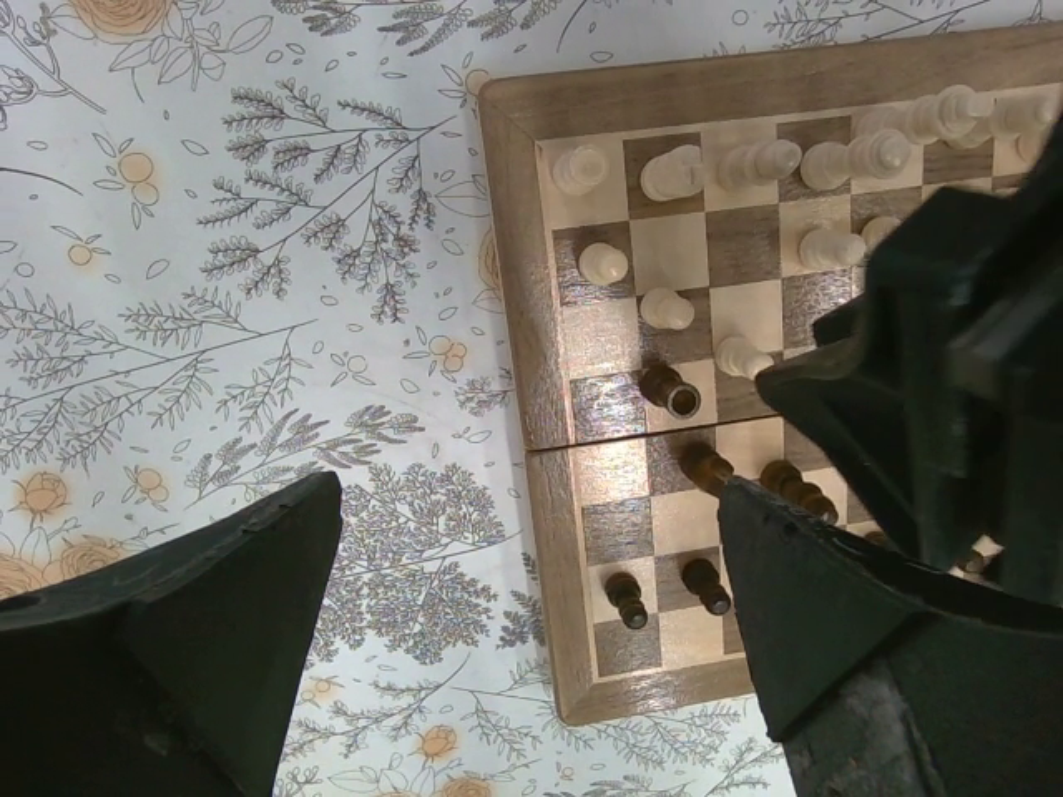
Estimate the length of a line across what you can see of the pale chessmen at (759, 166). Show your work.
Physical span: about 1.5 cm
Opposite edges: (755, 143), (763, 185)
Span in pixels = sqrt((763 - 755)^2 + (185 - 143)^2) = 43 px
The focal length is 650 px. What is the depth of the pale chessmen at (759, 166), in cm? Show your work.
Depth = focal length * physical span / span in pixels = 650 * 1.5 / 43 = 22.7 cm
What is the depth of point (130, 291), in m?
0.264
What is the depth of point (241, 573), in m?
0.099
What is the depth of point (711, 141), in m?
0.248
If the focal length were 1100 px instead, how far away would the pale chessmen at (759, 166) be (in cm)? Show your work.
Depth = focal length * physical span / span in pixels = 1100 * 1.5 / 43 = 38.4 cm
